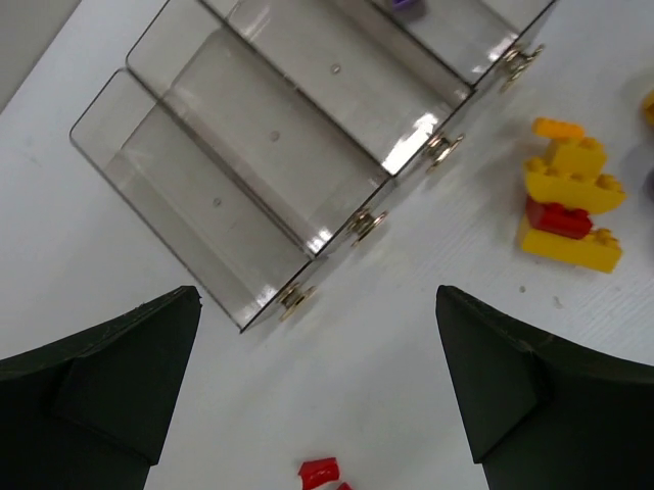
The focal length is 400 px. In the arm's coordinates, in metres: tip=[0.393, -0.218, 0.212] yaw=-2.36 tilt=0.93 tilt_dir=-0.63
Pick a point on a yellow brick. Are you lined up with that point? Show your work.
Yellow brick: pixel (598, 196)
Where the gripper would land if it went straight down: (372, 274)
Error right in the picture ≈ 0.156 m
Error up in the picture ≈ 0.052 m
Picture right, in the arm's axes = (cos(yaw), sin(yaw)) = (cos(-2.36), sin(-2.36)) = (-0.710, -0.704)
Picture up, in the arm's axes = (-sin(yaw), cos(yaw)) = (0.704, -0.710)
Move = error right × picture right + error up × picture up = 0.156 × (-0.710, -0.704) + 0.052 × (0.704, -0.710) = (-0.074, -0.147) m
Goal = tip + move = (0.393, -0.218) + (-0.074, -0.147) = (0.319, -0.365) m
Distance to move = √((-0.074)² + (-0.147)²) = 0.165 m
Lined up (within 0.02 m)? 0.165 ≥ 0.02, so no
